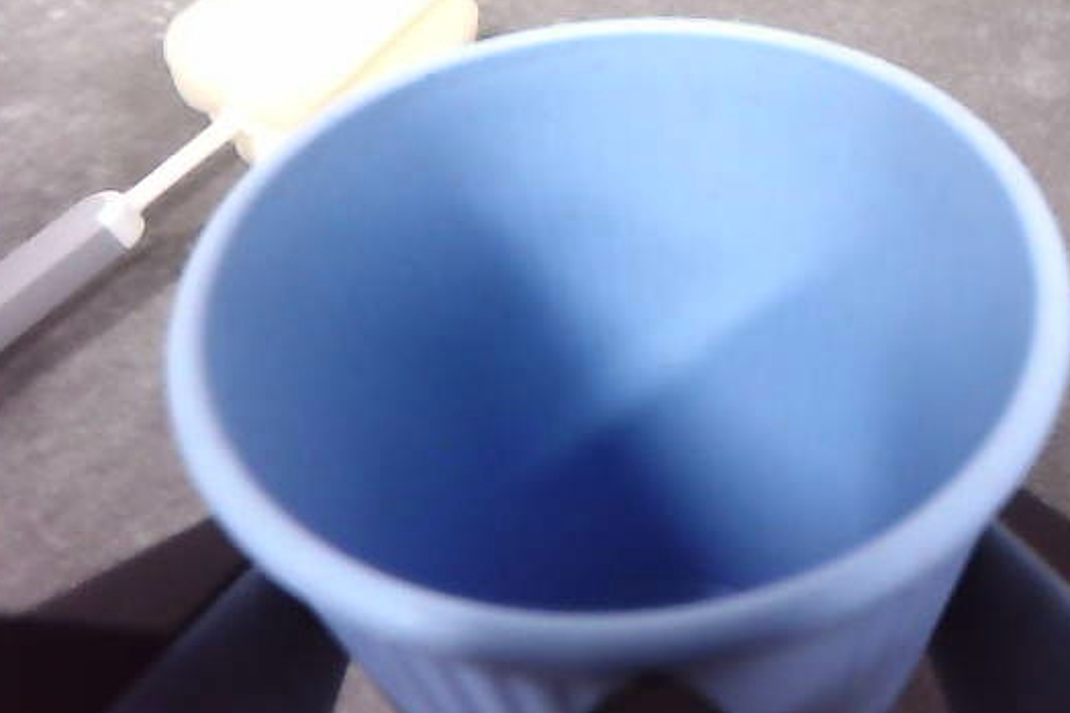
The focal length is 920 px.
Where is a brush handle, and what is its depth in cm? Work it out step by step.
Pixel: (101, 227)
Endpoints: (22, 246), (65, 300)
Span in pixels = √((65 - 22)² + (300 - 246)²) = 69 px
True span ≈ 1.7 cm
Distance = focal length · true span / span in pixels = 920 · 1.7 / 69 = 22.7 cm
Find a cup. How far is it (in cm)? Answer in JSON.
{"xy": [627, 352], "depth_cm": 13.7}
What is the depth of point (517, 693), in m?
0.064
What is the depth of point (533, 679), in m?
0.062
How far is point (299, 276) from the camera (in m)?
0.098
